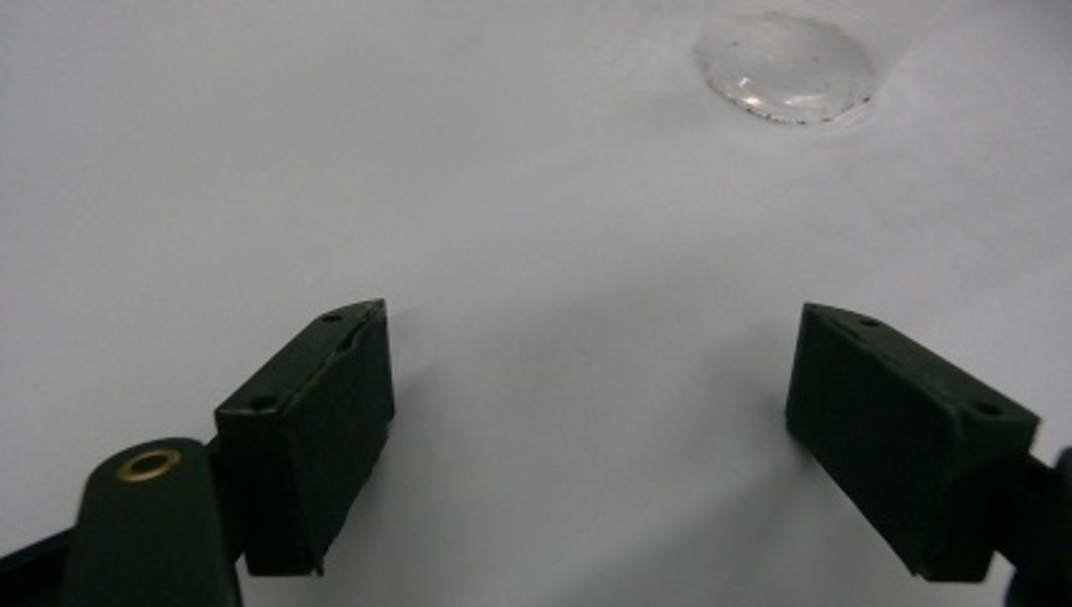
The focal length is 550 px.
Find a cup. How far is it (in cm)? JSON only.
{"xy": [797, 56], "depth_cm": 14.9}
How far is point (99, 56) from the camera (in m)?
0.16
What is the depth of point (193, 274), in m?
0.12
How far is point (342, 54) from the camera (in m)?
0.15
